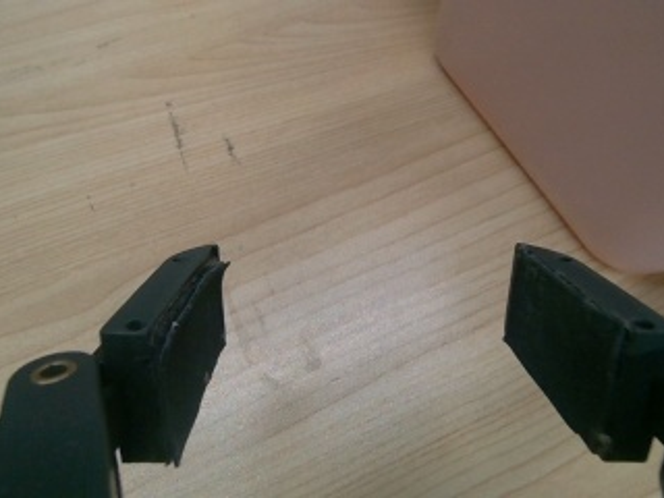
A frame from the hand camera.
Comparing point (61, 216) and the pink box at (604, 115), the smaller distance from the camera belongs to the pink box at (604, 115).
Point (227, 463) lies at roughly 143 mm from the camera.
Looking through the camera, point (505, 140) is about 194 mm away.
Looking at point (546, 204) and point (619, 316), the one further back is point (546, 204).
